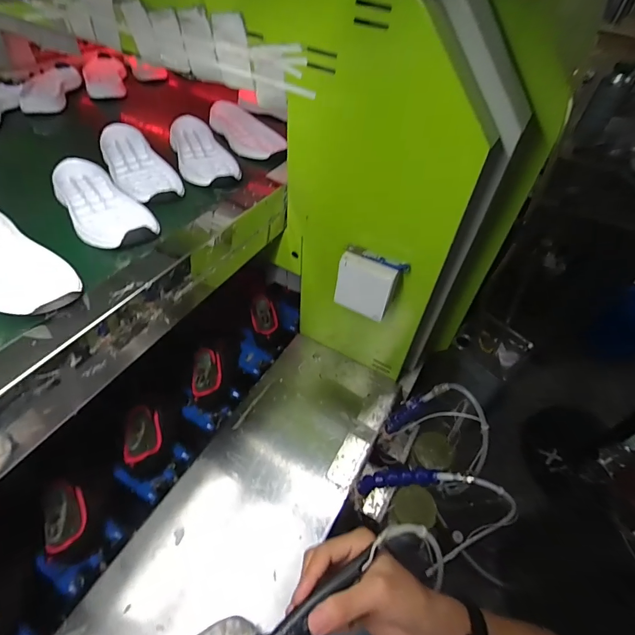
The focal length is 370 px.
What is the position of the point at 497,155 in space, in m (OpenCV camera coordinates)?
(0.211, -0.191, 0.430)

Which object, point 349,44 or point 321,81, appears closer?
point 349,44

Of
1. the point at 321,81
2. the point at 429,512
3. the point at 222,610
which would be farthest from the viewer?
the point at 429,512

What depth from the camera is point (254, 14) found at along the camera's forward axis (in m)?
0.428

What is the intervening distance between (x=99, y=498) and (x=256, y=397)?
0.276 m

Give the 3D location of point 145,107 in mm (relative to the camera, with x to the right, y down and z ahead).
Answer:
(-402, -493, 886)

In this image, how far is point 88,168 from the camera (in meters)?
0.539

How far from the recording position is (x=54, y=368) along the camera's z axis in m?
0.348

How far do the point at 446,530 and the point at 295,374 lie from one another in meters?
0.691

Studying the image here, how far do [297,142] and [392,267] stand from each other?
21.6 centimetres

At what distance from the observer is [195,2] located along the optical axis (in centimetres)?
45.7

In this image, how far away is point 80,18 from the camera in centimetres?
56.8

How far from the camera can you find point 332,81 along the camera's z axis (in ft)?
1.424

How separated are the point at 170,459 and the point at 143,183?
0.450 m

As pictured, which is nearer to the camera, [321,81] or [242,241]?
[321,81]

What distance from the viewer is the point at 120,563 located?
523 millimetres

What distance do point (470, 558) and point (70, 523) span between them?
1.086 m

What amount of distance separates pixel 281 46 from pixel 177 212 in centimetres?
24.0

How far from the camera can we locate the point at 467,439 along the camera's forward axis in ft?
2.416

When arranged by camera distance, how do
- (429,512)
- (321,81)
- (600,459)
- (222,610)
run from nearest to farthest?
1. (321,81)
2. (222,610)
3. (429,512)
4. (600,459)

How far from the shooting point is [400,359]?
0.707 m

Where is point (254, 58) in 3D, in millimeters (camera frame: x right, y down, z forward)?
(-77, -319, 460)

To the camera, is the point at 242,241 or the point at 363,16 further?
the point at 242,241
